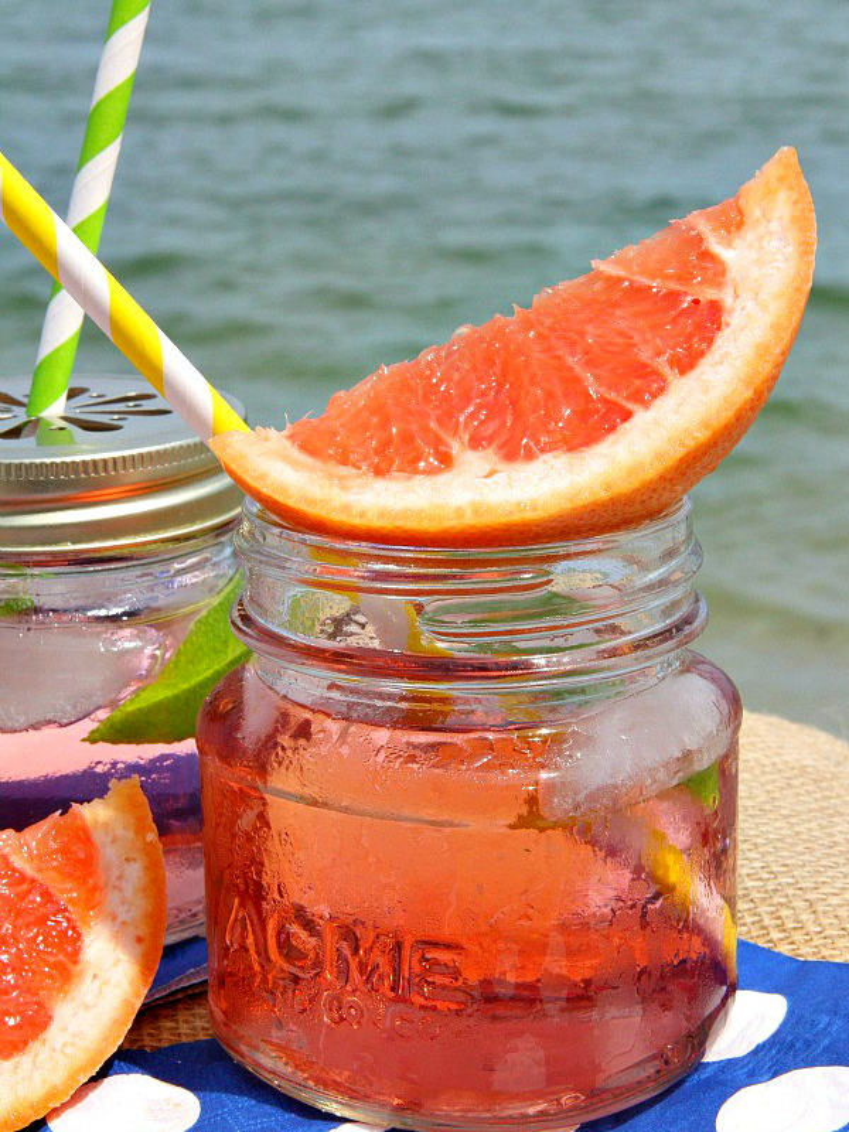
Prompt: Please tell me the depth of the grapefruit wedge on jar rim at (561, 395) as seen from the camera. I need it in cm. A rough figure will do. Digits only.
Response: 34

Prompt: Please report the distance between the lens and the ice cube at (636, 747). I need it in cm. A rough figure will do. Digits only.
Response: 34

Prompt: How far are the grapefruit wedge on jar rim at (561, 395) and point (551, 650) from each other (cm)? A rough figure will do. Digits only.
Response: 4

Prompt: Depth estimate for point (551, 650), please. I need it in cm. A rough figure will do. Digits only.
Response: 34

